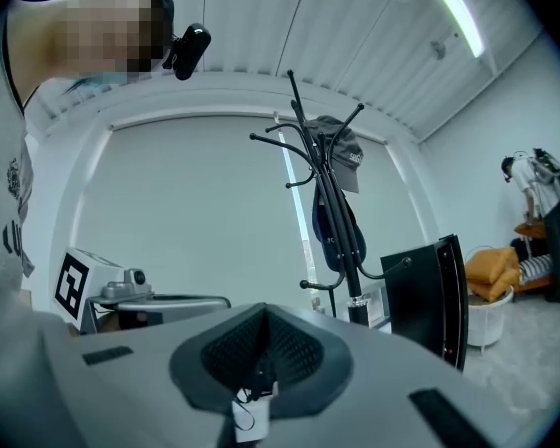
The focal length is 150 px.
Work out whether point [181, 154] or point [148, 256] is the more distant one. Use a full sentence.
Between point [181, 154] and point [148, 256], the object deeper in the scene is point [181, 154].
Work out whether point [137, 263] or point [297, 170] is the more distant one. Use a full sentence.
Between point [137, 263] and point [297, 170], the object deeper in the scene is point [297, 170].
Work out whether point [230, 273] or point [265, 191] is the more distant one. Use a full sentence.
Between point [230, 273] and point [265, 191], the object deeper in the scene is point [265, 191].
